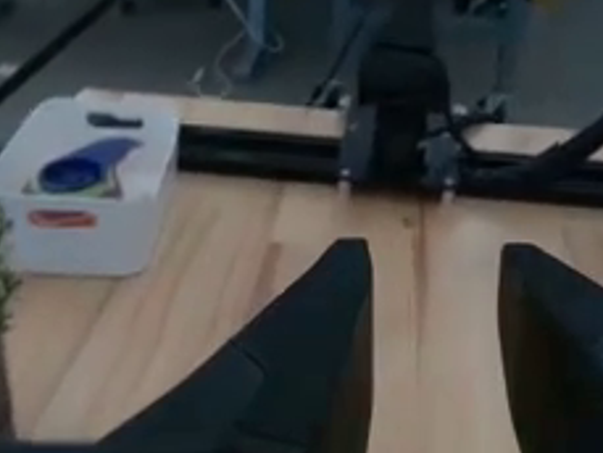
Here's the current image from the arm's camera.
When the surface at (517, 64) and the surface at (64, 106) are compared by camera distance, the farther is the surface at (517, 64).
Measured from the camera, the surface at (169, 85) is 3.01 m away.
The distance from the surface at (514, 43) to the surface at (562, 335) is 3.17 m.
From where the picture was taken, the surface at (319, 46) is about 3.34 m away.
